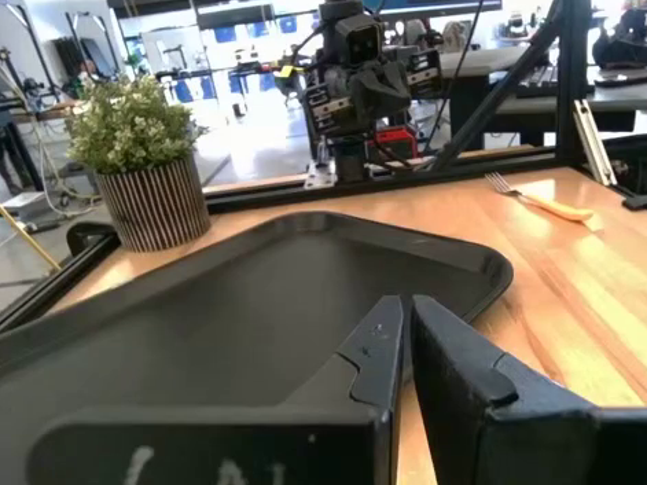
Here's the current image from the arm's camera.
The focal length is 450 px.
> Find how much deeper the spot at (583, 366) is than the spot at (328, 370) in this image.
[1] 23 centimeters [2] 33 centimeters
1
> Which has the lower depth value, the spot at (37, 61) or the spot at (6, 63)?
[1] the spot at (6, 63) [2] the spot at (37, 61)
1
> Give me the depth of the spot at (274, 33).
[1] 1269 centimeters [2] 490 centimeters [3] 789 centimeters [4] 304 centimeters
2
